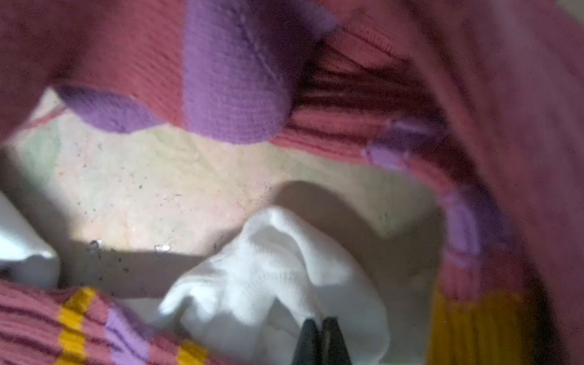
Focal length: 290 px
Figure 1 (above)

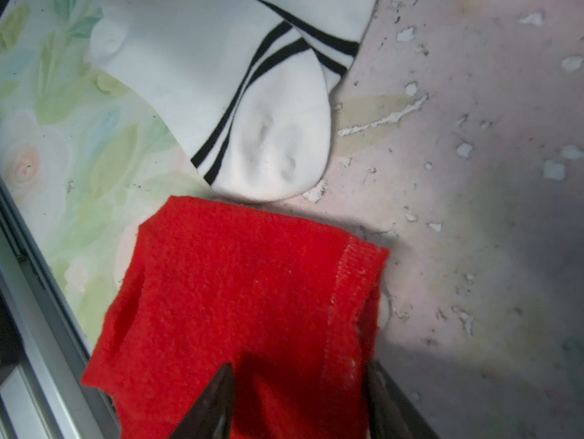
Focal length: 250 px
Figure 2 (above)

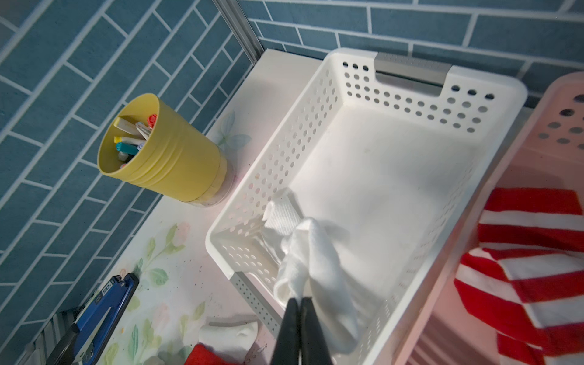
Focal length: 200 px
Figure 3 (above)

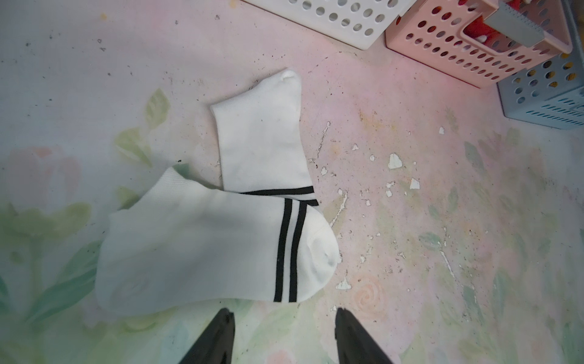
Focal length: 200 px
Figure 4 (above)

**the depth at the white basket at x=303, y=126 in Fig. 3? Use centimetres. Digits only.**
29.5

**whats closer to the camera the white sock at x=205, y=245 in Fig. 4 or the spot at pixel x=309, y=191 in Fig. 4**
white sock at x=205, y=245 in Fig. 4

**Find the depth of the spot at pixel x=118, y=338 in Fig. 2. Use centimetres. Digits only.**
11.8

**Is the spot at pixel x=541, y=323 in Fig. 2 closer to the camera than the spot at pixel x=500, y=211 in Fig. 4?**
yes

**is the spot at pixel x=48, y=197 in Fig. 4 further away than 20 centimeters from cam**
no

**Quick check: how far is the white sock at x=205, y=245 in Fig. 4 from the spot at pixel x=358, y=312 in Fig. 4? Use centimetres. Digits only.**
14.6

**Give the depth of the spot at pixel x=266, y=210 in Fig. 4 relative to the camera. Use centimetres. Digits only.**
16.9

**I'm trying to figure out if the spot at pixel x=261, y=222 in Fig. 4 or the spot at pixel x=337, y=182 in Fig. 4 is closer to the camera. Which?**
spot at pixel x=261, y=222 in Fig. 4

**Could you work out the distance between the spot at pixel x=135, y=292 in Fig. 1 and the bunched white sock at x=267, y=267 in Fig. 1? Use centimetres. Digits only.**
6.7

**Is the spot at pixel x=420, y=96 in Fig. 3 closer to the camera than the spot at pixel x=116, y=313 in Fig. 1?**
no

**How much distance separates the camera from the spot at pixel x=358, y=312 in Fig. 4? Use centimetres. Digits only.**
18.6

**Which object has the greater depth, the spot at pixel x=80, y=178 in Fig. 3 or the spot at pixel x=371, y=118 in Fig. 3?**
spot at pixel x=80, y=178 in Fig. 3

